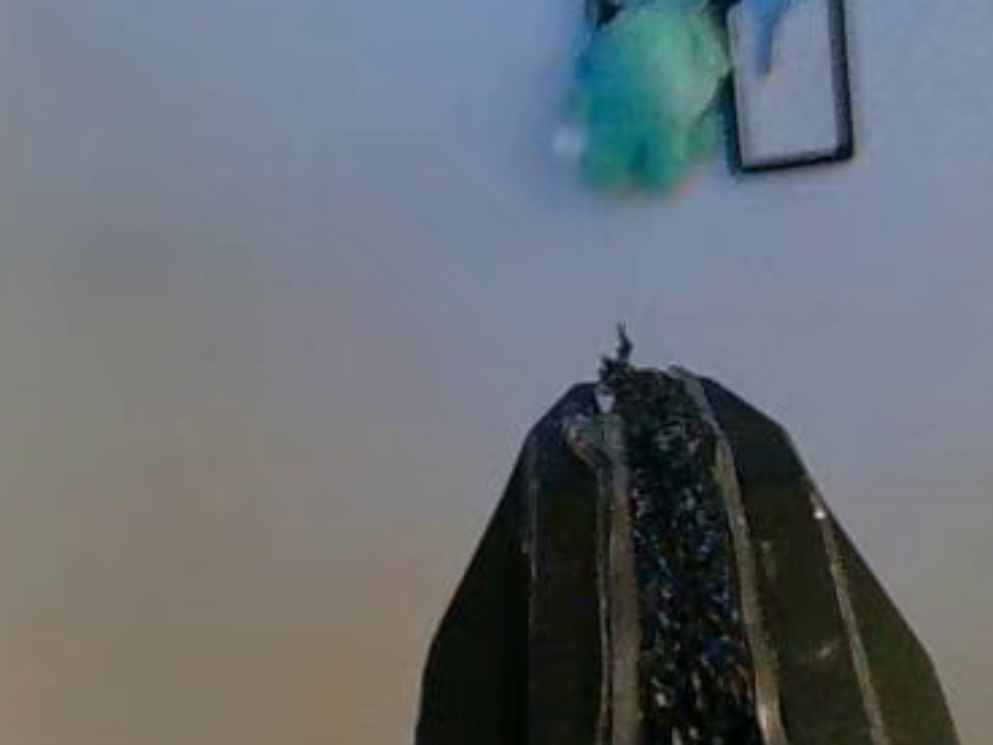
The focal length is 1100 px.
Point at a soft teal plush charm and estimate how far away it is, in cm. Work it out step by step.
Pixel: (651, 71)
Opposite edges: (637, 187), (656, 1)
Apparent size = sqrt((656 - 637)^2 + (187 - 1)^2) = 187 px
Physical size: about 8.2 cm
Depth = focal length * physical size / apparent size = 1100 * 8.2 / 187 = 48.2 cm
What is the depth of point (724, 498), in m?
0.08
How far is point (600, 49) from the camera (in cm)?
47.5
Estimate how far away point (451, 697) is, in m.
0.08
